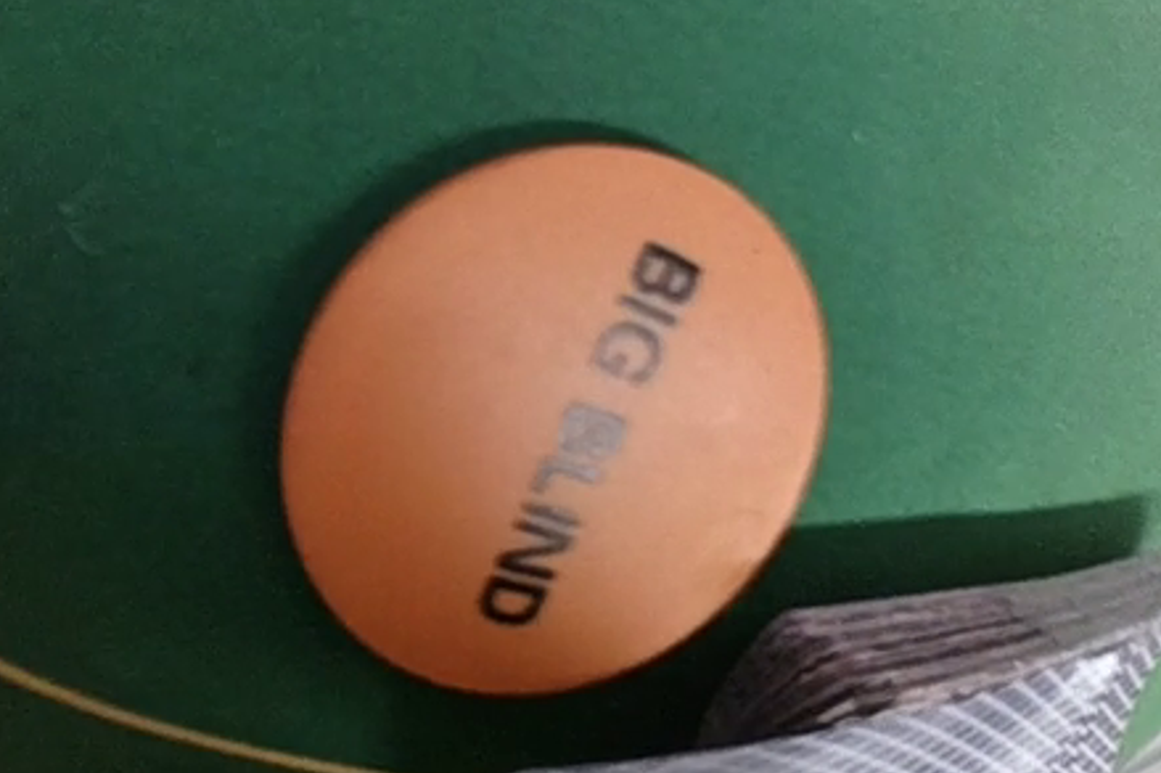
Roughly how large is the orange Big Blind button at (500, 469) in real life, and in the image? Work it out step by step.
Actual span ≈ 4.8 cm
Endpoints: (346, 624), (757, 212)
Span in the image = √((757 - 346)² + (624 - 212)²) = 582 px
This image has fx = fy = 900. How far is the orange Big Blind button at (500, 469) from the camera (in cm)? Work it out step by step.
Depth = focal length × actual span / span in the image = 900 × 4.8 / 582 = 7.4 cm
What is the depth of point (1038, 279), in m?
0.10
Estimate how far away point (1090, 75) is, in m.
0.09
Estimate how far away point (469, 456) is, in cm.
6.9
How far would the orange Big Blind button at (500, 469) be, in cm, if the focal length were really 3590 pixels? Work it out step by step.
Depth = focal length × actual span / span in the image = 3590 × 4.8 / 582 = 29.6 cm
